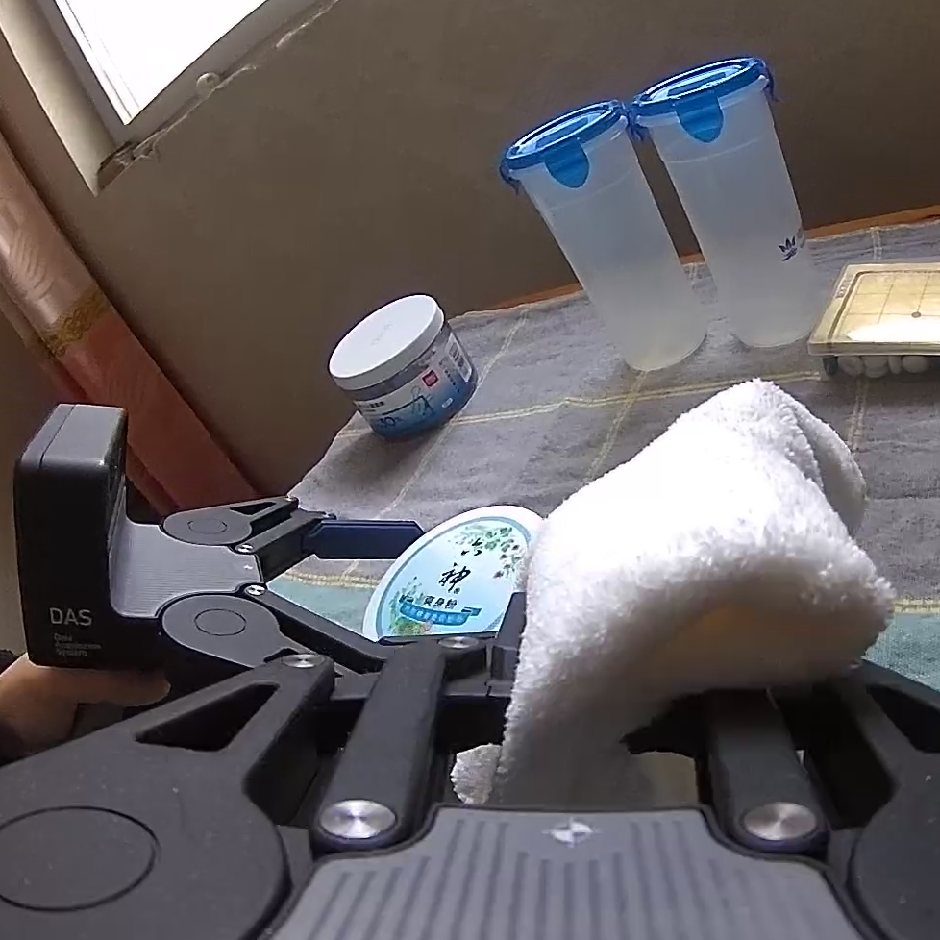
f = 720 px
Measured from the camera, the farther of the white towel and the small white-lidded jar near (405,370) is the small white-lidded jar.
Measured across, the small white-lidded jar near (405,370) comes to 9.2 centimeters.
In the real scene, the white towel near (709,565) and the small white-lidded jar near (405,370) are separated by 46.7 centimeters, point to point.
